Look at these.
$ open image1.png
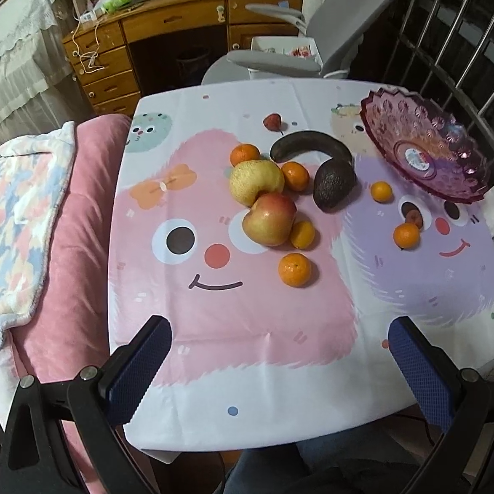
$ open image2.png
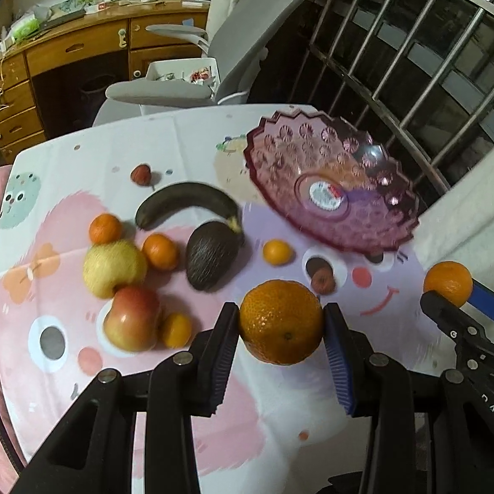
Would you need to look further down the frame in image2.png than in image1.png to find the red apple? yes
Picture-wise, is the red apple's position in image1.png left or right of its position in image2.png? right
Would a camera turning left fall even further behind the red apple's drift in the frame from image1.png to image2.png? no
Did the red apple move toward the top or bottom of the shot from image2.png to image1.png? top
